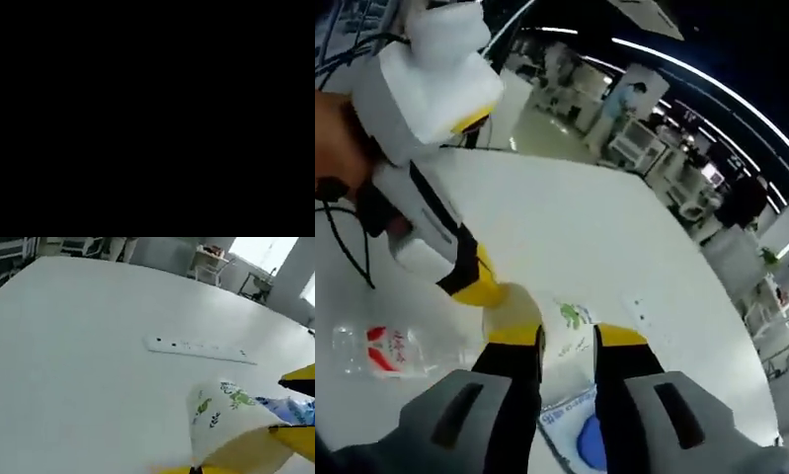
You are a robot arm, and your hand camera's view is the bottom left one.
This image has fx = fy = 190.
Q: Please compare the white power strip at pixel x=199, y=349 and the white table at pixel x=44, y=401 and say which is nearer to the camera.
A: the white table
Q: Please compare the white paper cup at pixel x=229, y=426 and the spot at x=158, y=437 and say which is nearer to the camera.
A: the white paper cup at pixel x=229, y=426
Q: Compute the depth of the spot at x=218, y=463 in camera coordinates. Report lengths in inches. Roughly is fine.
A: approximately 4 in
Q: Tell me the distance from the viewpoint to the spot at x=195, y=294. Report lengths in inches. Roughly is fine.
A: approximately 29 in
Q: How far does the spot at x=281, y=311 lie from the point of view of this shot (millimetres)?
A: approximately 2490 mm
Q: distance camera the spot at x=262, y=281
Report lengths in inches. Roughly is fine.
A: approximately 100 in
